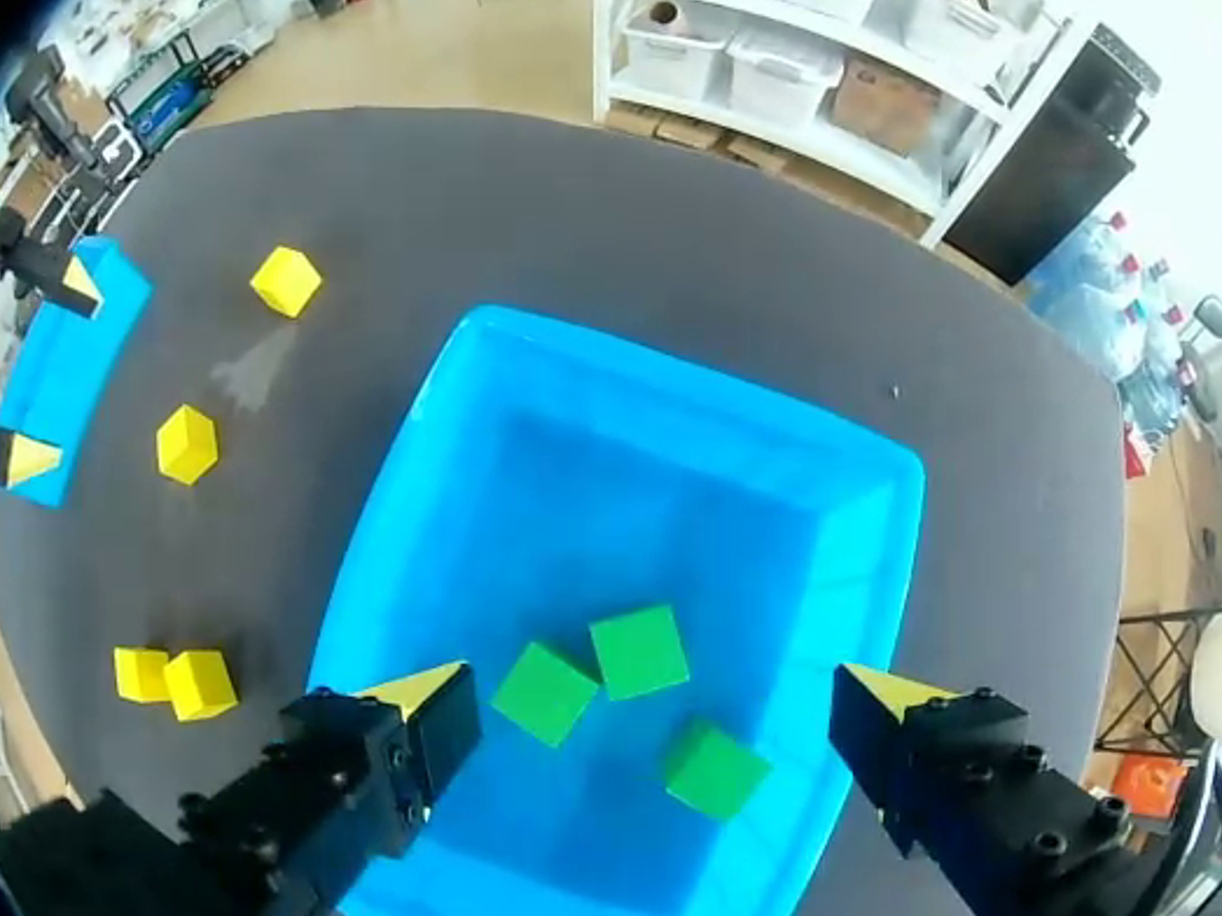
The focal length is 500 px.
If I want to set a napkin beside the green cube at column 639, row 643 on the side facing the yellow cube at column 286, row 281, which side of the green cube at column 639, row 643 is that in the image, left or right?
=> left
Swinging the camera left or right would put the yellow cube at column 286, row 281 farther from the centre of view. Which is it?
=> right
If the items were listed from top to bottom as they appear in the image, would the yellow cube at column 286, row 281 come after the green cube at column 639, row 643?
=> no
